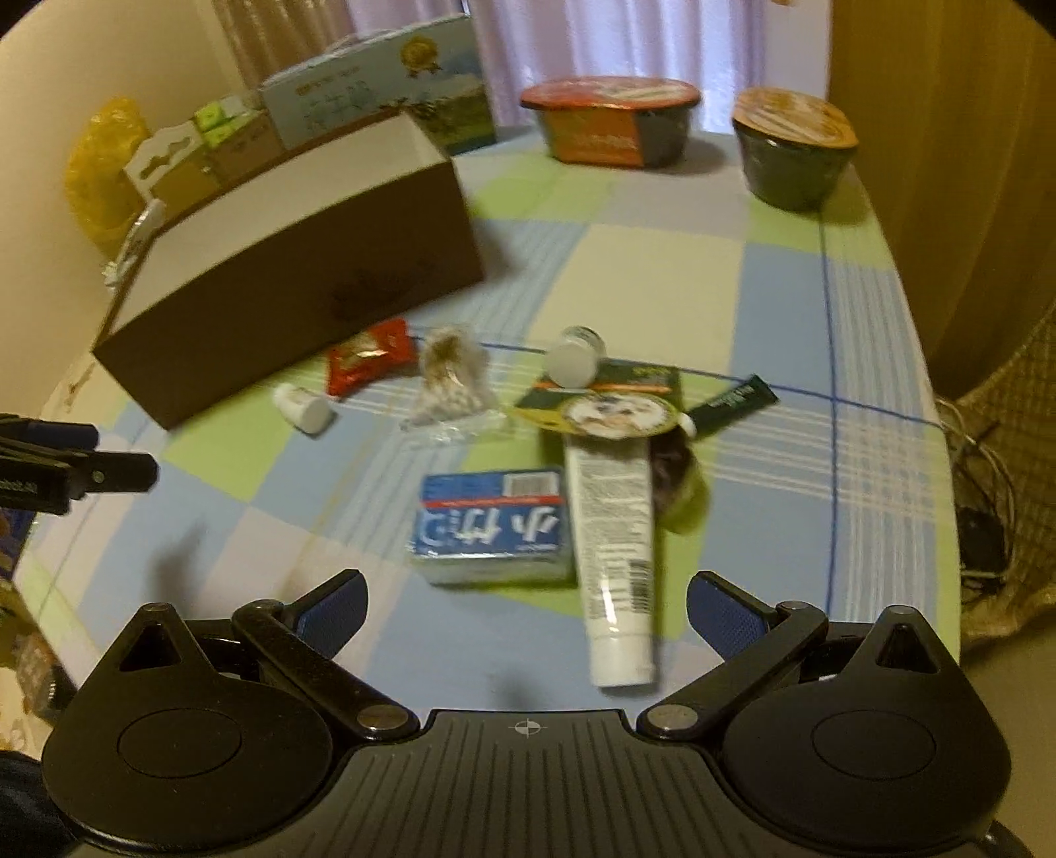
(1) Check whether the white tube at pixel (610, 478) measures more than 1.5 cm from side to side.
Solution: yes
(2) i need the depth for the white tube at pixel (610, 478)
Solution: It's about 24.4 cm away.
